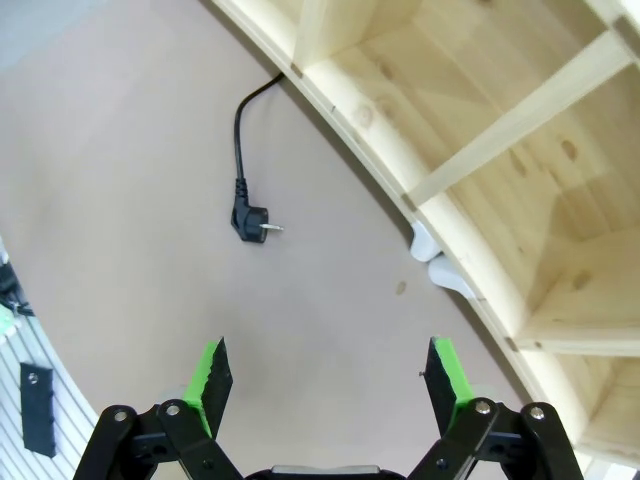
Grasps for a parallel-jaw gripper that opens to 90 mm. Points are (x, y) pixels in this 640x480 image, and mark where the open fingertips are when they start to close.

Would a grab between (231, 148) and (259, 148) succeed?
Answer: No

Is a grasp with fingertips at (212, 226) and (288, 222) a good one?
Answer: Yes

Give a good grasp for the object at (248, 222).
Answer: [[226, 182], [255, 181]]

